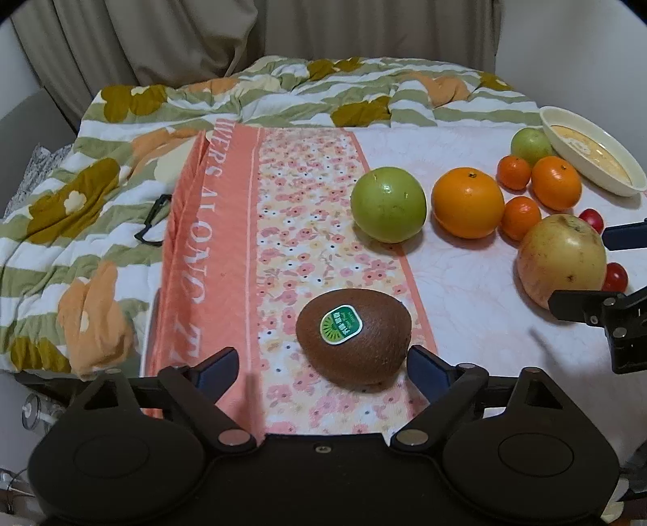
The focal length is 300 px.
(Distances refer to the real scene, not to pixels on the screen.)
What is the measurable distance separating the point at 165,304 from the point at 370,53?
146.9cm

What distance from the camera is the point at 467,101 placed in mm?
757

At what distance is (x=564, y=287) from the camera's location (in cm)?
14.8

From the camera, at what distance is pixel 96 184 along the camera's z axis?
623mm

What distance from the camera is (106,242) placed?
54.1 cm

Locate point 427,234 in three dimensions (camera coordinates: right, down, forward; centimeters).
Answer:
(8.2, -3.8, 22.8)

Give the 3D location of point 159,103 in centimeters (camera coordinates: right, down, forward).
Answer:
(-51.1, -55.3, 71.2)

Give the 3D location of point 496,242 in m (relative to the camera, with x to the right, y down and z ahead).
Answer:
(0.142, -0.033, 0.218)

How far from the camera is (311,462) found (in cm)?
5.5

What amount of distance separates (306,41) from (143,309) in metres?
1.303

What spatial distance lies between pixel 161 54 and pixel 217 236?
123.3 centimetres

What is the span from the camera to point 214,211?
0.855ft

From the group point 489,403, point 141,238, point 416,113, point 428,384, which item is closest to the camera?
point 489,403

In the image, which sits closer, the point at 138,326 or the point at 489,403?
the point at 489,403

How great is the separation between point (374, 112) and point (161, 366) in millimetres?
723

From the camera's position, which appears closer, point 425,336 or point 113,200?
point 425,336

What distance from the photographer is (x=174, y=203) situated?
24.0 centimetres

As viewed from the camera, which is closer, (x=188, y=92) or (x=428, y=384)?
(x=428, y=384)

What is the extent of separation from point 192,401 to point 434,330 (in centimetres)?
15.3

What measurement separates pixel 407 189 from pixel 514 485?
188 mm

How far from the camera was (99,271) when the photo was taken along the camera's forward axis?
0.494m

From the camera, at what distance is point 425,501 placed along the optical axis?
1.65 inches

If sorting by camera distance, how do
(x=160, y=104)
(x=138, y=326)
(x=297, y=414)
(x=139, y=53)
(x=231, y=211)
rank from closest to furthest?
1. (x=297, y=414)
2. (x=231, y=211)
3. (x=138, y=326)
4. (x=160, y=104)
5. (x=139, y=53)
